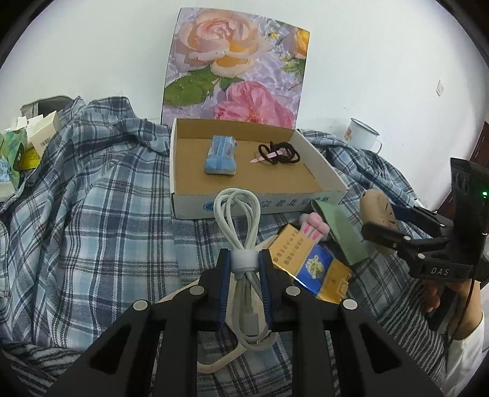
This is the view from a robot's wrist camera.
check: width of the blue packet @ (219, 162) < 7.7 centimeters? yes
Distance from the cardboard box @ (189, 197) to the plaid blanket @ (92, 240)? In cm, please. 12.1 centimeters
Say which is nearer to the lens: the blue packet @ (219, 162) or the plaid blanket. the plaid blanket
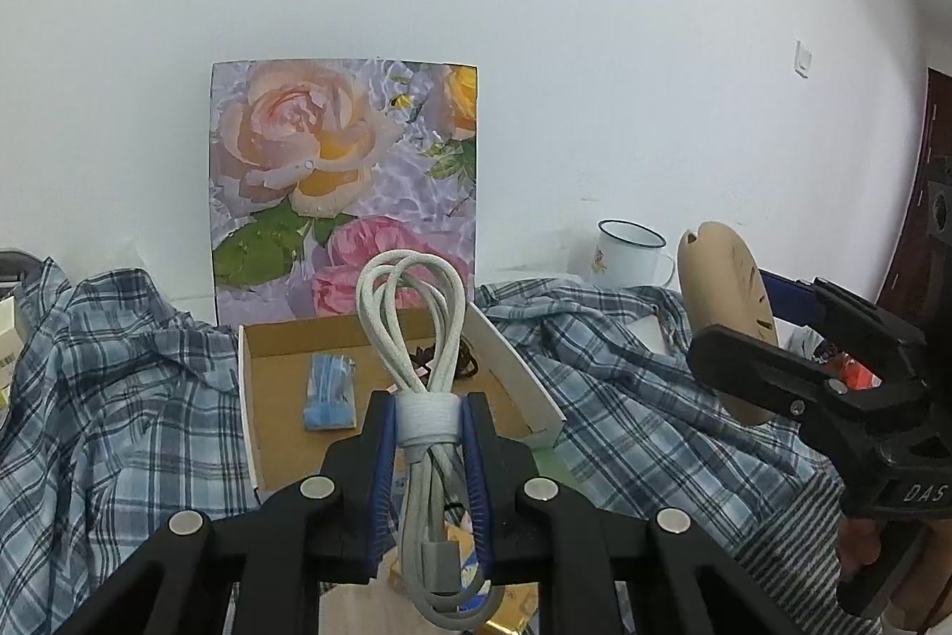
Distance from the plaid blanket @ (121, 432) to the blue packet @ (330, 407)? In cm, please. 19.1 centimeters
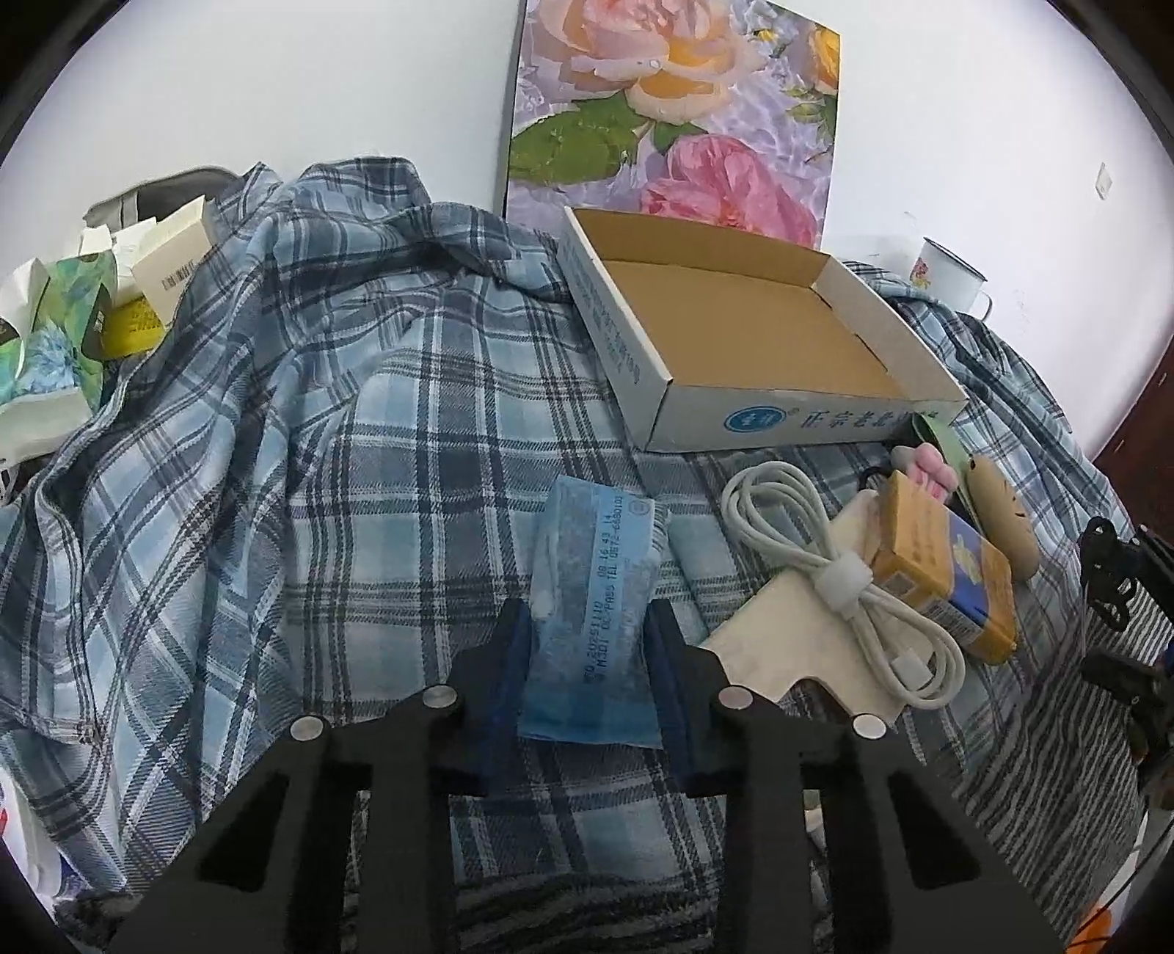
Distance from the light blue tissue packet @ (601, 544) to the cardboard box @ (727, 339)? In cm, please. 19.0 centimeters
